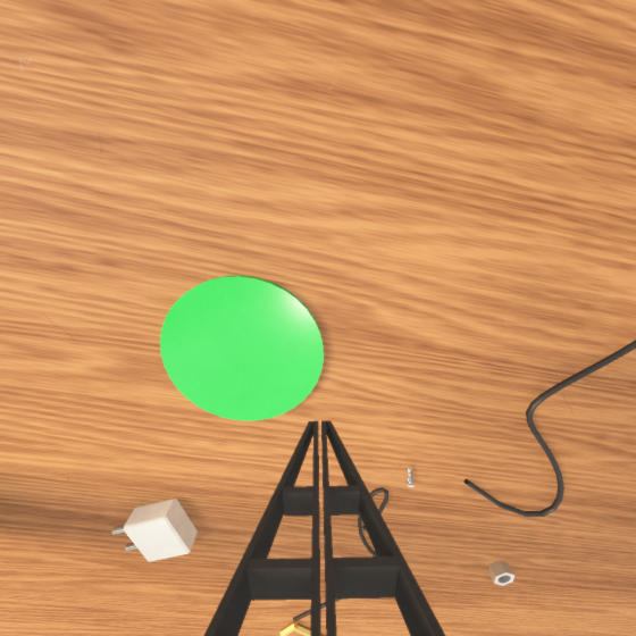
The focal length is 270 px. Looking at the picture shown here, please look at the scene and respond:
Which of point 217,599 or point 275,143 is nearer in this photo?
point 275,143

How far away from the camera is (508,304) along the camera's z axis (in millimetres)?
154

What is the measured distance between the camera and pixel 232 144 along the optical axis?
0.403 feet

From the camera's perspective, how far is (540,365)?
0.169m

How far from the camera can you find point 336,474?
0.195 metres

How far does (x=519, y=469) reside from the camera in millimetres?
199

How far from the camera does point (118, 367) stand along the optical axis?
0.525 feet

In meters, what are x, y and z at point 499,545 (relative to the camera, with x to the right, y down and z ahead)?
(0.152, 0.191, 0.230)

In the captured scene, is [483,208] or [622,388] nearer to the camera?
[483,208]

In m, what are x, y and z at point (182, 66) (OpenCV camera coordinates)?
(-0.056, -0.103, 0.113)

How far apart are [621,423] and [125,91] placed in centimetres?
34.0

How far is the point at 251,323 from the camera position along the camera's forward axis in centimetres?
14.9

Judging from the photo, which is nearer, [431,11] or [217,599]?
[431,11]

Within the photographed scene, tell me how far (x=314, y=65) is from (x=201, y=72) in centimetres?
4.7

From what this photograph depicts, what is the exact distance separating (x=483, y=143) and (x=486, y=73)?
0.086 ft

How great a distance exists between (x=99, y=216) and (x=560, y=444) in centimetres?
31.3

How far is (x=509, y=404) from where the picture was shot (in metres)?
0.179
